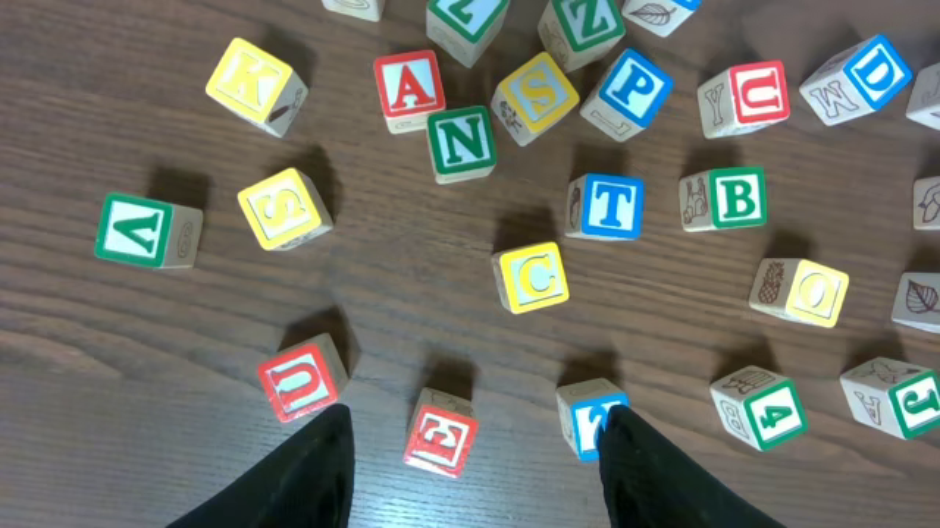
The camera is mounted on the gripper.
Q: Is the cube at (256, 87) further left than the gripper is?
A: Yes
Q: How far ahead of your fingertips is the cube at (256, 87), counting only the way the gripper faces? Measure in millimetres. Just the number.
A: 160
